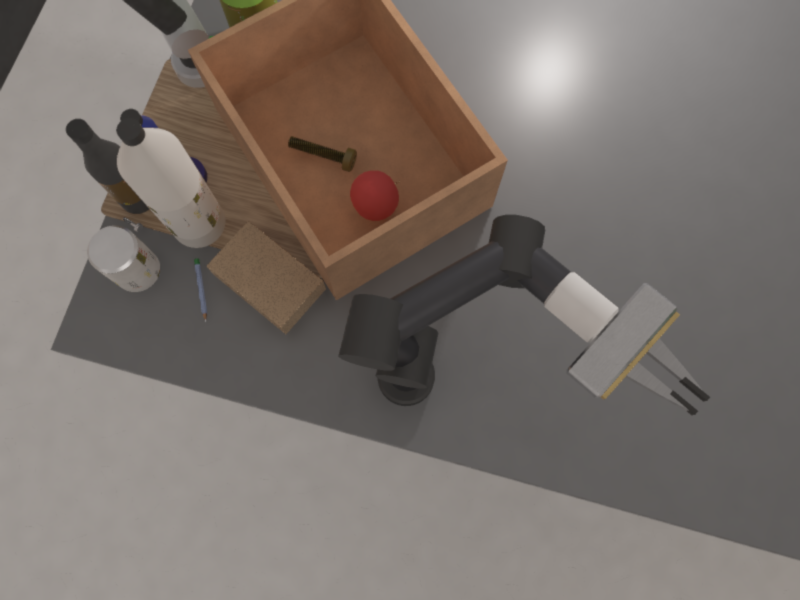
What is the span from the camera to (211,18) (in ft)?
4.161

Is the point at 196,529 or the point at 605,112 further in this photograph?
the point at 196,529

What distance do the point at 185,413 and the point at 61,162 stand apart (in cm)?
87.3

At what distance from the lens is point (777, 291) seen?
3.732 feet

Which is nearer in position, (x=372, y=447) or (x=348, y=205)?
(x=348, y=205)

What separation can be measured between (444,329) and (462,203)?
200 millimetres

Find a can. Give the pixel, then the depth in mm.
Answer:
(123, 258), 1036 mm

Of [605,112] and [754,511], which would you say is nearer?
[754,511]

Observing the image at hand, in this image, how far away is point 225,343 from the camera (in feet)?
3.659

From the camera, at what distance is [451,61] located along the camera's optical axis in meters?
1.246

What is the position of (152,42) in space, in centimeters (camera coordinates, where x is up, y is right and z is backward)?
(82.1, -78.9, -227.0)

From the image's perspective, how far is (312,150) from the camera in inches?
45.99

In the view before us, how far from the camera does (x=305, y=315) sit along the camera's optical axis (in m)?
1.127

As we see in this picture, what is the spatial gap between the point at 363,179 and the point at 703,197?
0.565m

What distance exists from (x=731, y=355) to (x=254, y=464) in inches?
50.30

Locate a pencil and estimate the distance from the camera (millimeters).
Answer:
(200, 288), 1130 millimeters

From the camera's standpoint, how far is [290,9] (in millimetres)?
1086

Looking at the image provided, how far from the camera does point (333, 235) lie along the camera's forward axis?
3.792 feet

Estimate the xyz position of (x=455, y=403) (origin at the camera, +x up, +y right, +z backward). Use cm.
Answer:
(-15.9, 8.5, -109.1)
